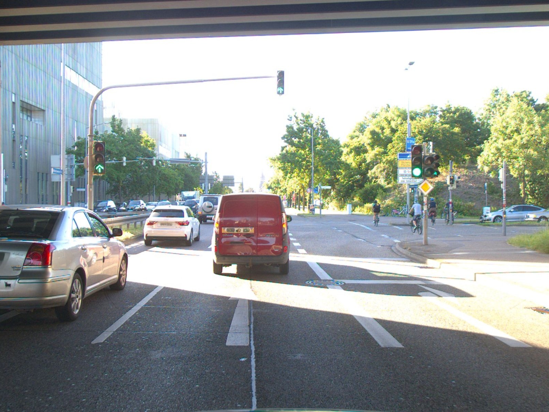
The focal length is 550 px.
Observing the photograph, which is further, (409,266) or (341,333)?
(409,266)

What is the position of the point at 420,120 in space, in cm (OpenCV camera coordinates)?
(1727, -962, 6552)

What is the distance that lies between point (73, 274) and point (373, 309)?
14.3 ft

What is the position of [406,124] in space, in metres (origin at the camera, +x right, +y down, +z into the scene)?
(15.70, -9.21, 66.01)

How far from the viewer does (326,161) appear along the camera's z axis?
63.8 metres

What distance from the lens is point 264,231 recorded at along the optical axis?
1186 cm

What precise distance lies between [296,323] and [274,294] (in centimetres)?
243

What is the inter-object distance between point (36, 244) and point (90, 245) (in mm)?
1554

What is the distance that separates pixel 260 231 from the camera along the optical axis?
466 inches

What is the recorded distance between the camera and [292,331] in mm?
6946

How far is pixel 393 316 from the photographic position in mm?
7864

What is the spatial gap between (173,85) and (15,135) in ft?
156

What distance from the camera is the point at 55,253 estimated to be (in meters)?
6.55

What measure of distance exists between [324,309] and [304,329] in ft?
4.59

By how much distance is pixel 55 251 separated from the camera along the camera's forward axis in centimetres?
655

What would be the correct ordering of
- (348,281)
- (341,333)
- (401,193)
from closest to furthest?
(341,333)
(348,281)
(401,193)

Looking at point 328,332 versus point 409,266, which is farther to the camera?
point 409,266

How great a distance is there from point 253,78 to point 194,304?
510 inches

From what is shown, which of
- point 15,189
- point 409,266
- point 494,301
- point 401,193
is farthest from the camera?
point 401,193

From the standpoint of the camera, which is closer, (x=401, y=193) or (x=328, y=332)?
(x=328, y=332)

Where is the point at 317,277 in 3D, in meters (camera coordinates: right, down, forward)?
(0.92, 1.46, 11.93)

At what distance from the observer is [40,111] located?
68694 millimetres

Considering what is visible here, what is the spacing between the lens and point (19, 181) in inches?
2407
